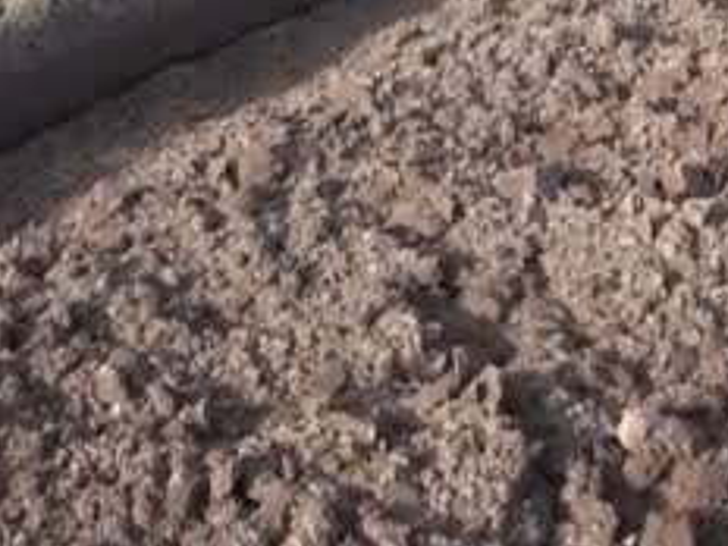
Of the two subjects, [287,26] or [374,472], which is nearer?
[374,472]

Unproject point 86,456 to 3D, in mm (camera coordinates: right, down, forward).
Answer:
(-526, 347, 3102)

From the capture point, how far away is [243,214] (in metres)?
3.91

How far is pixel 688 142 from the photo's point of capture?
4.30 meters

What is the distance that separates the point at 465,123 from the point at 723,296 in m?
1.01

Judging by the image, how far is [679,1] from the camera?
5210 millimetres

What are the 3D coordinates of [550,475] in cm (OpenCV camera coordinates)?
(35, 38, 313)

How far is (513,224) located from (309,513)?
1226mm

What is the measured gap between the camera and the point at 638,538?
3.02 metres

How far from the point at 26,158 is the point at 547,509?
77.8 inches

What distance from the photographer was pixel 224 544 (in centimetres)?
292

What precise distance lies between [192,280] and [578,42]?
174 cm

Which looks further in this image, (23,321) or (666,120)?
(666,120)

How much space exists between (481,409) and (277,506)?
1.57 feet

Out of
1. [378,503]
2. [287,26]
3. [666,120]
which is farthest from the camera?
[287,26]

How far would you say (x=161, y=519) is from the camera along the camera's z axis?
9.77 ft

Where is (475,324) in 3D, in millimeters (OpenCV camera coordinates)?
(241, 111, 3578)

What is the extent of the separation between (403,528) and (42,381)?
843 mm

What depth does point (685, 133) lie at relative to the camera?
4.34m

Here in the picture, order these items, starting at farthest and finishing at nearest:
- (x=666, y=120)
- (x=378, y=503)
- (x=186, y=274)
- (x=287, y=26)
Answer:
(x=287, y=26), (x=666, y=120), (x=186, y=274), (x=378, y=503)

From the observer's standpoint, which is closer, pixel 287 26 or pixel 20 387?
pixel 20 387

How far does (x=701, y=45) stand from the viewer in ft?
16.1

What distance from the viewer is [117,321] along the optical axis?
3500mm
